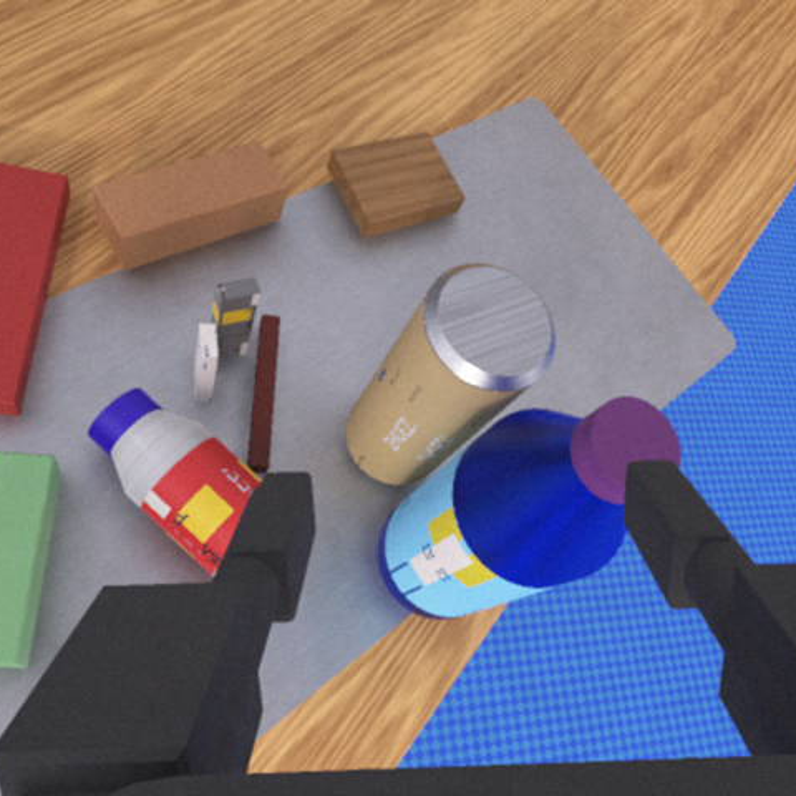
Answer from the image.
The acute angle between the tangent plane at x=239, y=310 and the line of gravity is 0 deg.
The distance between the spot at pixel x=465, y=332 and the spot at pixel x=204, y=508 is 131 mm.
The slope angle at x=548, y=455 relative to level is 62 deg.
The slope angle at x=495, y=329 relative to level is 0 deg.
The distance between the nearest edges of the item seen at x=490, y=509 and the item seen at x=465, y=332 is 6 mm.
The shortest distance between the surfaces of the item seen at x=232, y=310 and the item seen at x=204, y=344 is 6 mm.
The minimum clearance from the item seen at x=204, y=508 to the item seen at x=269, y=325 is 7 mm.
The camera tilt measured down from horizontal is 62 deg.
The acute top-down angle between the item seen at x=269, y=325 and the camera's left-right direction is 90 deg.
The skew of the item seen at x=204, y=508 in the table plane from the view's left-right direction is 40 deg.
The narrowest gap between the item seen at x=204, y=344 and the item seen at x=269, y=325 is 20 mm.
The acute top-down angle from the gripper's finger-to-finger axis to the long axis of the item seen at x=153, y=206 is 32 deg.
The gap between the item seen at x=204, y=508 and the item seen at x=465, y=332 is 45 mm.
